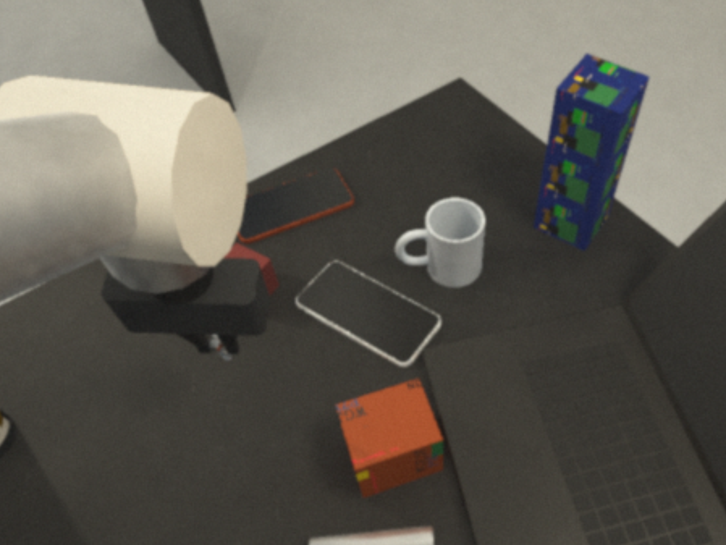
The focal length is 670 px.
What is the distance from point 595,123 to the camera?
2.164ft

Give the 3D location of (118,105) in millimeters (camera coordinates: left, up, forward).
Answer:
(118, 82, 356)

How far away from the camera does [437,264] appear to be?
0.762 meters

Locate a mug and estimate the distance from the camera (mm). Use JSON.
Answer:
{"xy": [450, 254], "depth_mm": 736}

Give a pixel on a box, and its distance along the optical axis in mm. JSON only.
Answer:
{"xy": [587, 147], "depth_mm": 687}

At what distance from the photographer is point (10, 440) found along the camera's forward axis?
71.4cm

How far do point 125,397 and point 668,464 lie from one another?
0.561 metres

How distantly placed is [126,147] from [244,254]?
1.434 feet

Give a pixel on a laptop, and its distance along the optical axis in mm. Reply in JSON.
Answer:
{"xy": [710, 458], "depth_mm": 596}

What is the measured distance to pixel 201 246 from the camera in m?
0.376

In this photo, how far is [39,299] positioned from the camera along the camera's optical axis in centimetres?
83.0

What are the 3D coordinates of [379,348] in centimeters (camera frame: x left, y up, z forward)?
(-2.0, -8.3, 73.1)

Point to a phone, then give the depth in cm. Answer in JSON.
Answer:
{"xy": [369, 312], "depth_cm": 76.2}

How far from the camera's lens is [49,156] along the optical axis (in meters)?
0.304

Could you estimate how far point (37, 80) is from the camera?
1.259ft

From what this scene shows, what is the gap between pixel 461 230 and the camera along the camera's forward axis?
2.605 ft
